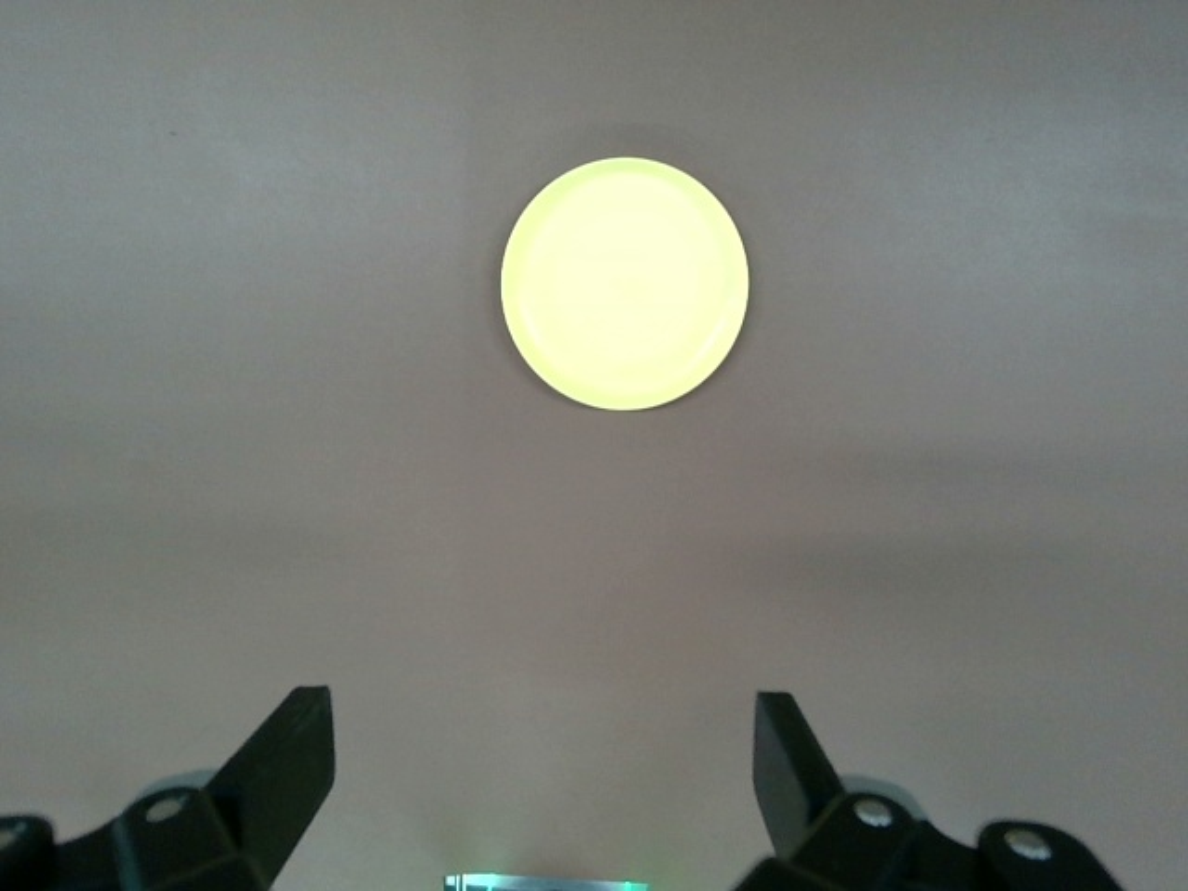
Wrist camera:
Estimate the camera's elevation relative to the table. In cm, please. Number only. 56.5
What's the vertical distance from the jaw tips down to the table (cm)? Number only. 41.8
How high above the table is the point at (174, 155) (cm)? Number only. 0.0
